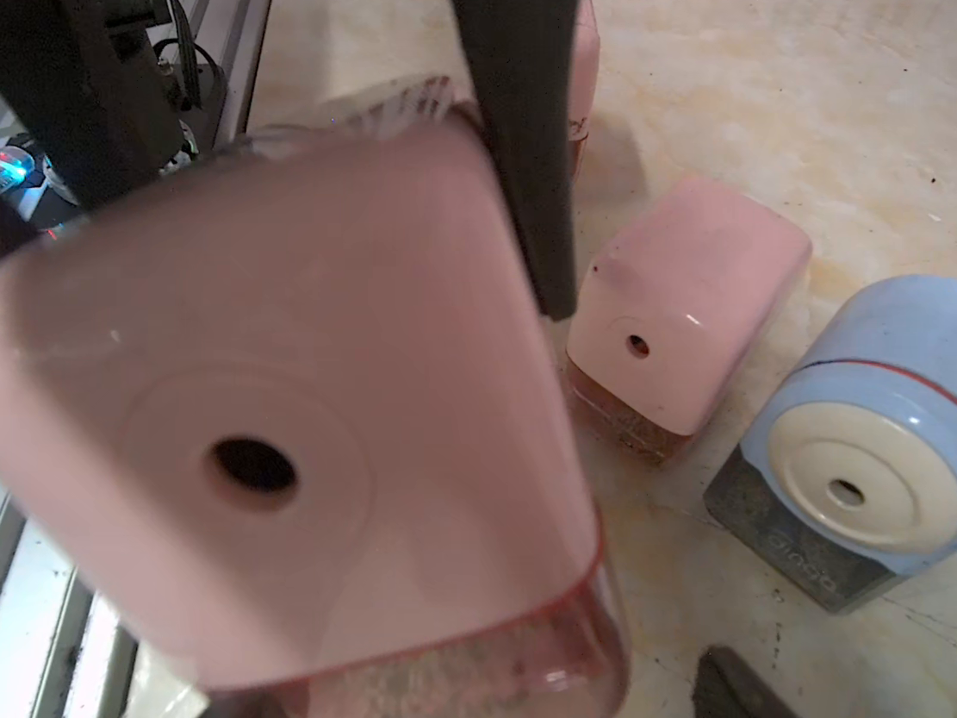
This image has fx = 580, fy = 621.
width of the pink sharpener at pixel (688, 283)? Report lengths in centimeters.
5.3
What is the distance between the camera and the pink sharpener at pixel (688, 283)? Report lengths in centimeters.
18.0
